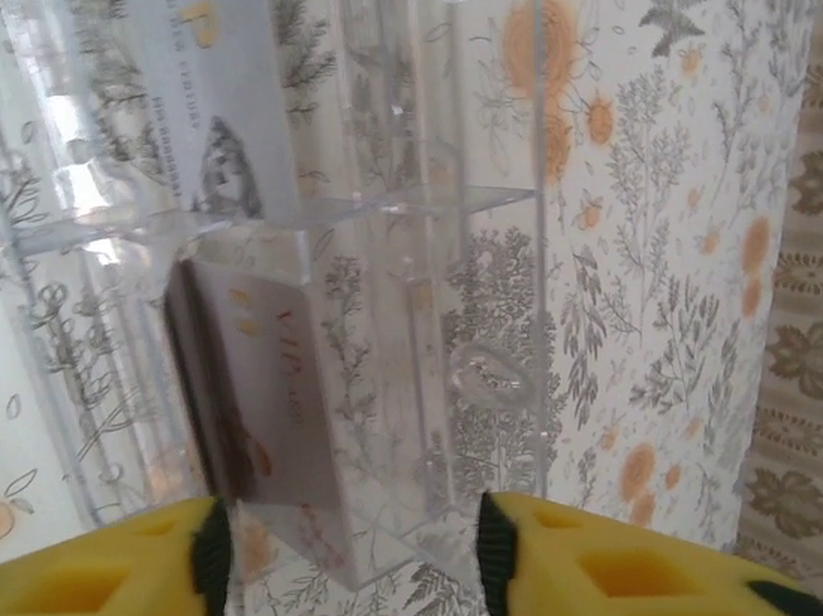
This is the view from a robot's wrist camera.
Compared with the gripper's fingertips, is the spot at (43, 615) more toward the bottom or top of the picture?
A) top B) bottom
B
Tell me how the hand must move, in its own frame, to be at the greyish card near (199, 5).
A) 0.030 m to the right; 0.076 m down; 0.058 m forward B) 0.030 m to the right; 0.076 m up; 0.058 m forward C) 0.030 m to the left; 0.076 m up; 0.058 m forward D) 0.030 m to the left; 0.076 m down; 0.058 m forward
C
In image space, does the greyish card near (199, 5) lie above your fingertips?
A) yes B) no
A
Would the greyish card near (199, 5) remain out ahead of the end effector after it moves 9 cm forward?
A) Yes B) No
B
